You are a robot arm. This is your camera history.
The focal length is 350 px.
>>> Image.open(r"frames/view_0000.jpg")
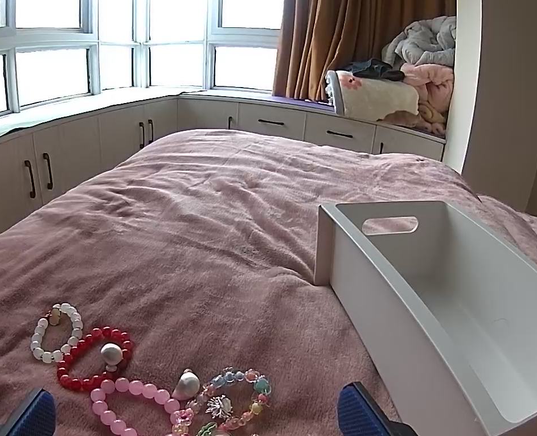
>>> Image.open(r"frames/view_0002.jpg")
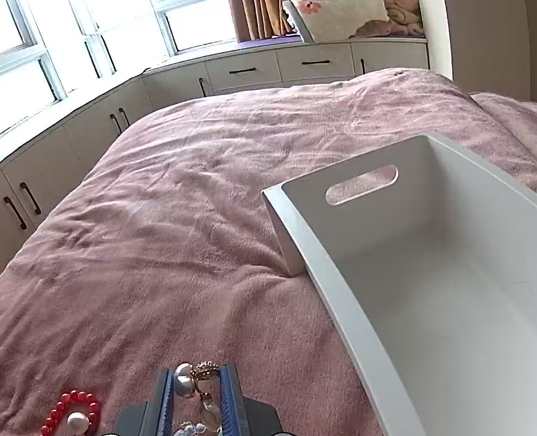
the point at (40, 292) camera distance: 14.5 in
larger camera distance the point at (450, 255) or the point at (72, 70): the point at (72, 70)
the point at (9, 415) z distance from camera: 9.1 in
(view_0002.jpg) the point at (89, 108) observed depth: 51.0 in
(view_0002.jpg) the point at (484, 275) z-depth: 11.0 in
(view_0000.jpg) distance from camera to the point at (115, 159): 54.9 in
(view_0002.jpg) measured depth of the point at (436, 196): 13.1 in
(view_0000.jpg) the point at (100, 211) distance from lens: 19.4 in
